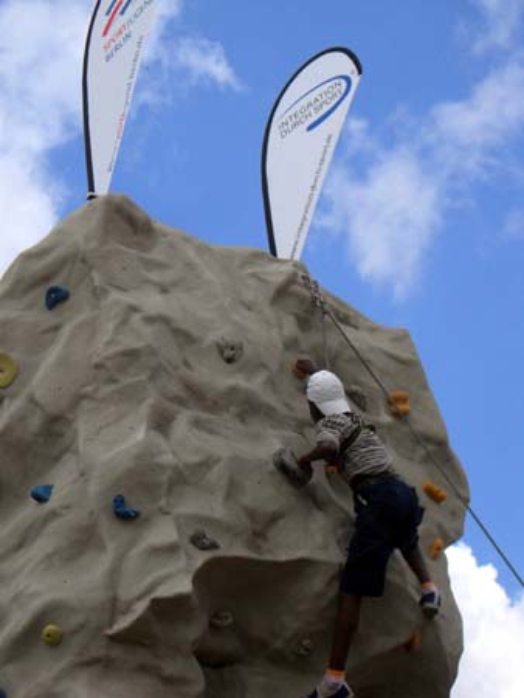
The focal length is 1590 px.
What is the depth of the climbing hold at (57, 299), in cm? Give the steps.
Edges: (44, 296), (69, 296)
True size: about 12.9 cm
Size in pixels = 69 - 44 = 25 px
Distance = focal length * true size / size in pixels = 1590 * 12.9 / 25 = 820.4 cm
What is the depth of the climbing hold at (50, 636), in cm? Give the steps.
Edges: (52, 624), (52, 646)
True size: about 10.5 cm
Size in pixels = 646 - 624 = 22 px
Distance = focal length * true size / size in pixels = 1590 * 10.5 / 22 = 758.9 cm
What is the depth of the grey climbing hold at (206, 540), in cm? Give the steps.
Edges: (194, 531), (218, 549)
True size: about 13.9 cm
Size in pixels = sqrt((218 - 194)^2 + (549 - 531)^2) = 30 px
Distance = focal length * true size / size in pixels = 1590 * 13.9 / 30 = 736.7 cm
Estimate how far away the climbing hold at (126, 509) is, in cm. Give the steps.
Edges: (113, 497), (136, 519)
True size: about 15.2 cm
Size in pixels = sqrt((136 - 113)^2 + (519 - 497)^2) = 32 px
Distance = focal length * true size / size in pixels = 1590 * 15.2 / 32 = 755.2 cm
